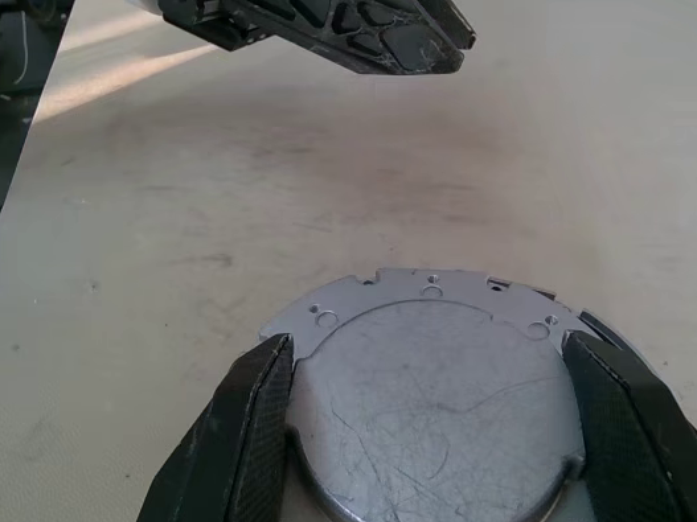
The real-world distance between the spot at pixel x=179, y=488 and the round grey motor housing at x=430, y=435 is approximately 4.4 centimeters.
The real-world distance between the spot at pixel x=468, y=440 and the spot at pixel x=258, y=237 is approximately 11.3 centimeters.
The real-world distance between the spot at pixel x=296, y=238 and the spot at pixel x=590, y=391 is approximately 11.4 centimeters.
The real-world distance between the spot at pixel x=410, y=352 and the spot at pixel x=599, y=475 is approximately 4.0 centimeters.
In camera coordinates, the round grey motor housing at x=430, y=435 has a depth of 9.0 centimeters.
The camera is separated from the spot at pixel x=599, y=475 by 8.1 centimeters.
